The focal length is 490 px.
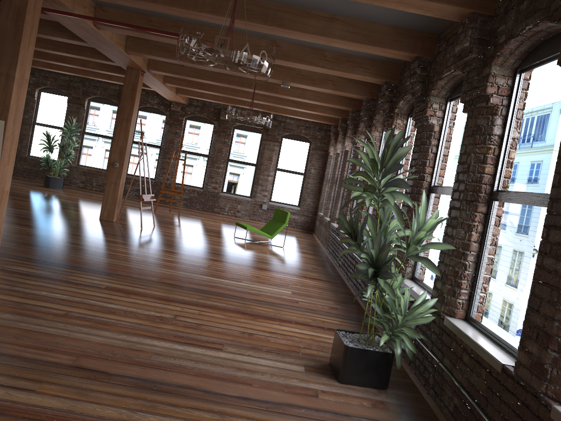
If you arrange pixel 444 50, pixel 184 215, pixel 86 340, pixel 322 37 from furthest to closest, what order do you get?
pixel 184 215 → pixel 322 37 → pixel 444 50 → pixel 86 340

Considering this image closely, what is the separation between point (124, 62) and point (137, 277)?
4905mm

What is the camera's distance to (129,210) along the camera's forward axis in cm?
1202

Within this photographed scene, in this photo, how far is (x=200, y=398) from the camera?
3208 mm

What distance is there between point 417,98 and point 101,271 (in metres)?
4.26

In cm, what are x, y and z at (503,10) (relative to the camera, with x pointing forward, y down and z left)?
(373, -136, -172)

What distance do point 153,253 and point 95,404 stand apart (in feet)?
15.3

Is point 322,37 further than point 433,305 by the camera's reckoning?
Yes

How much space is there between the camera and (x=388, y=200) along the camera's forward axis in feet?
12.5

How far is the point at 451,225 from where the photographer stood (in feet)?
13.3

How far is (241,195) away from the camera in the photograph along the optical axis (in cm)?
1475

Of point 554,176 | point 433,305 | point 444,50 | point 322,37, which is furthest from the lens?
point 322,37

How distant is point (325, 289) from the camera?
284 inches

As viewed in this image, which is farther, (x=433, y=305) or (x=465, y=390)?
(x=433, y=305)

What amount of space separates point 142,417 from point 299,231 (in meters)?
11.7

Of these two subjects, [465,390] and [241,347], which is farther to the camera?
[241,347]

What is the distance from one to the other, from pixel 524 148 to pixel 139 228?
24.9ft

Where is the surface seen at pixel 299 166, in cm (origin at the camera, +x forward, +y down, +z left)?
(1479, -66, -58)

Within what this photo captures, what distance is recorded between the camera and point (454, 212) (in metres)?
4.06

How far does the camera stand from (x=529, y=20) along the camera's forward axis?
3282mm

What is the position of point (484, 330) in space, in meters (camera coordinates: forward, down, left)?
(3.52, 1.03, -1.48)

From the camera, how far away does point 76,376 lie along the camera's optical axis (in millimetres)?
3187

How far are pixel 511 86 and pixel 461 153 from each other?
0.67m
